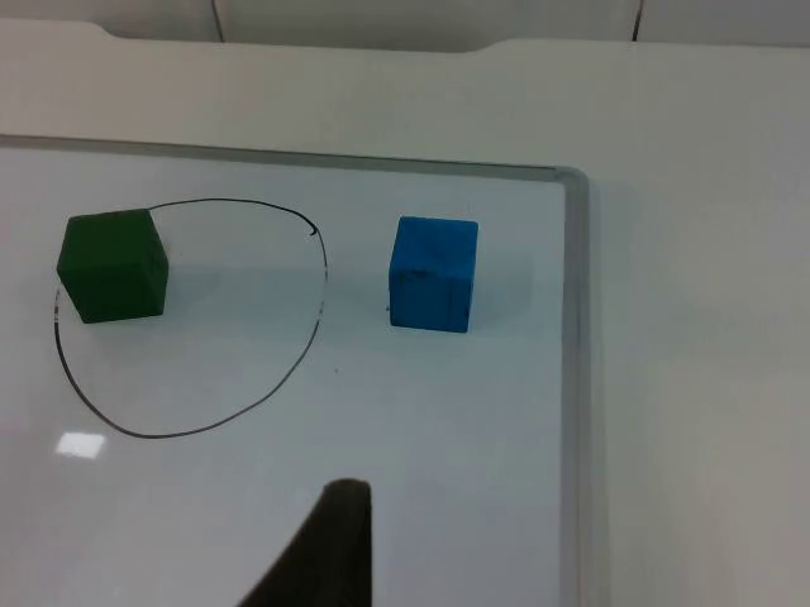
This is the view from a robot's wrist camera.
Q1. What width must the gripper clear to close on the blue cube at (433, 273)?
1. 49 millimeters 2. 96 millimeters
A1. 1.

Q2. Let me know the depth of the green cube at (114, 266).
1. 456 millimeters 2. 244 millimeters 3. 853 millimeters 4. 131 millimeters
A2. 1.

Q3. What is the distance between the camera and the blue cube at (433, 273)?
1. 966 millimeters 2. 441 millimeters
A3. 2.

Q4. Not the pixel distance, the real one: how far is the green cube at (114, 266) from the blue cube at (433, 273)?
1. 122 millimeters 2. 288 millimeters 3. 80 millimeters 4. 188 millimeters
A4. 4.

